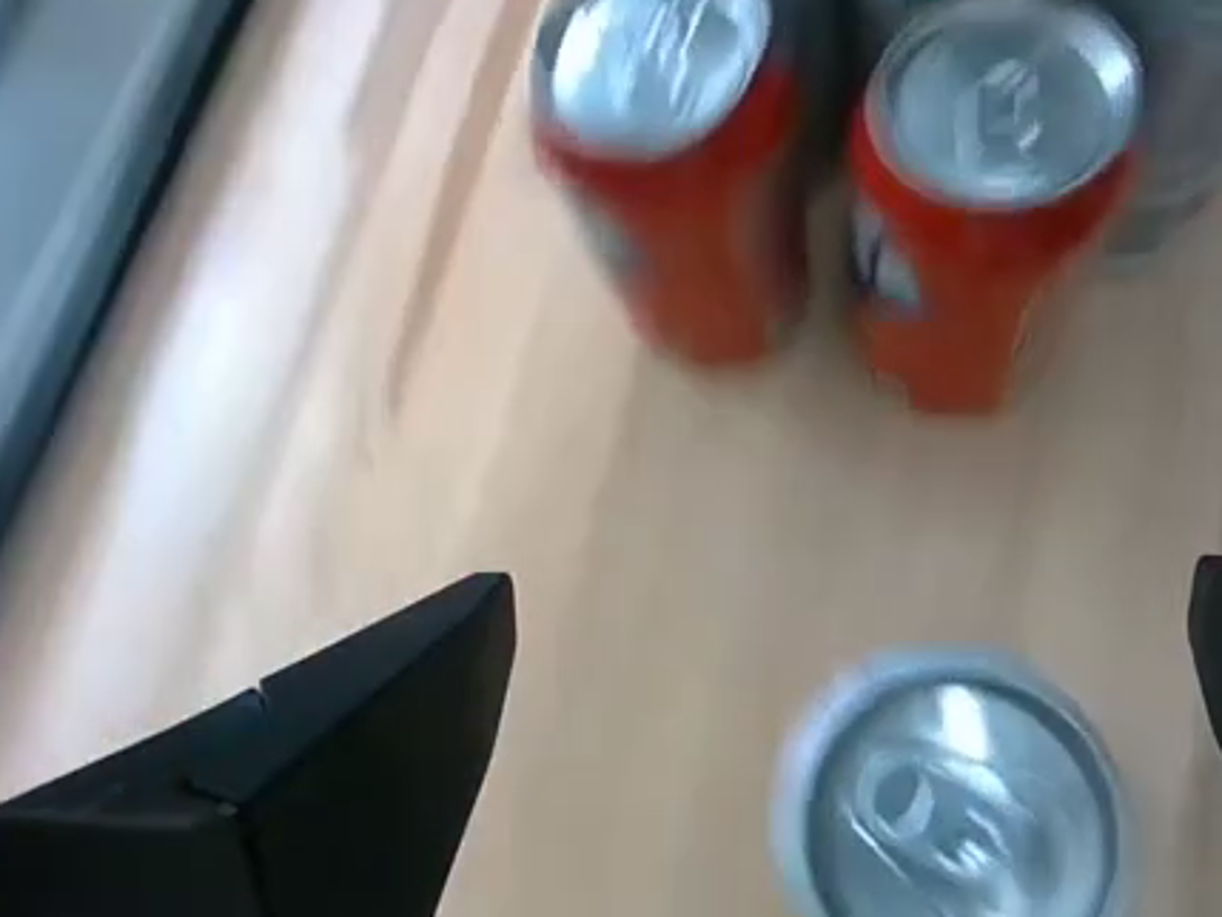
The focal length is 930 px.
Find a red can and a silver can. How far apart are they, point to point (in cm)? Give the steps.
Red can: at (665, 78), depth ~ 20.8 cm
Silver can: at (949, 827), depth ~ 15.5 cm
Gap across the image ~ 15.7 cm
Depth gap = 20.8 - 15.5 = 5.3 cm
Distance = sqrt(gap across the image**2 + depth gap**2) = sqrt(15.7**2 + 5.3**2) = 16.6 cm
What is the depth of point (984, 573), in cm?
28.7
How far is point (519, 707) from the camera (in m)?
0.33
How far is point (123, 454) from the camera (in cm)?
38.4
